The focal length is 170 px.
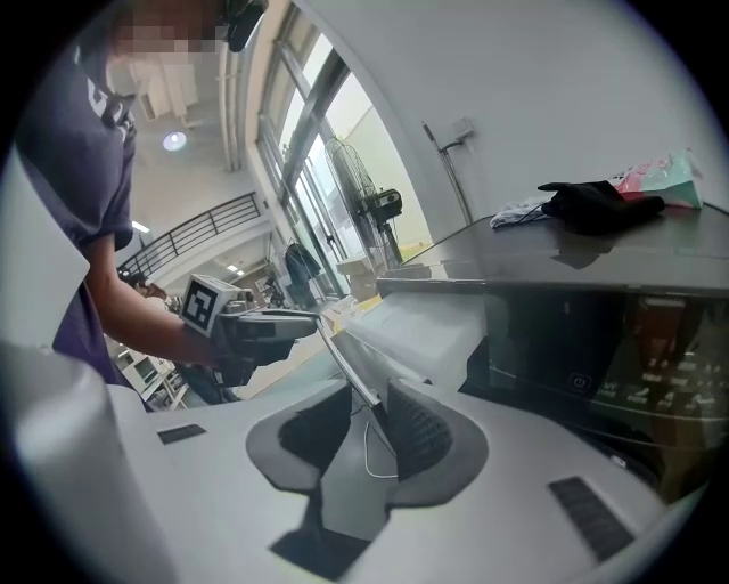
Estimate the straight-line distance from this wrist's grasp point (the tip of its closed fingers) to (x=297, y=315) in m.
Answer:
0.16

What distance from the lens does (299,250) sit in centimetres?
308.3

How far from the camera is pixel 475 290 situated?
14.5cm

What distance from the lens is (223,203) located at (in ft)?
11.20

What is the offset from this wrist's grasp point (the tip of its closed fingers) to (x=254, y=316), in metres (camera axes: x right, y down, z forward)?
(-0.145, -0.022, 0.102)

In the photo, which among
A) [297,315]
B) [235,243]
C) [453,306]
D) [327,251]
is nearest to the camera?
[453,306]

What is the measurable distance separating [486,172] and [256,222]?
4984mm

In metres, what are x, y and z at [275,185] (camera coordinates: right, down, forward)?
(-2.067, -2.432, 3.230)

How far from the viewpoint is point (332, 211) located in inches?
88.80

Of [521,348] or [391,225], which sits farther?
[391,225]

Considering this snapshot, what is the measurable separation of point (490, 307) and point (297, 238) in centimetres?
406.2

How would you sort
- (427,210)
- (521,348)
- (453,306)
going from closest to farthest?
(521,348) < (453,306) < (427,210)

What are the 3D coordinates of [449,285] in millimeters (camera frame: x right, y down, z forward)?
(87, -8, 172)

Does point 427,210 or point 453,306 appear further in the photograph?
point 427,210

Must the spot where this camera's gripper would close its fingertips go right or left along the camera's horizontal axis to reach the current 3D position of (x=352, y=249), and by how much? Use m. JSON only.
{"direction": "left", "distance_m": 0.196}

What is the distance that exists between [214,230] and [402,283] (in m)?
5.31

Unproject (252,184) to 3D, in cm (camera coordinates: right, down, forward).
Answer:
(-312.3, -297.7, 371.2)

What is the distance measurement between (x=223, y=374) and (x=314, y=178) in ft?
8.88

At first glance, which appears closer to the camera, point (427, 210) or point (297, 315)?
point (297, 315)

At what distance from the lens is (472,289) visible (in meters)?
0.15

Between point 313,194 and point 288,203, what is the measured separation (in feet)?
4.05

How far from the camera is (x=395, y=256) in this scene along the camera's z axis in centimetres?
99.8

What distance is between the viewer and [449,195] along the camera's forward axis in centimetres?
74.4

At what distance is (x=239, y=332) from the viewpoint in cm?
19.3

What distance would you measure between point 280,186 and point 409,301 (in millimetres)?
3995

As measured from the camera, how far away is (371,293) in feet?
4.68
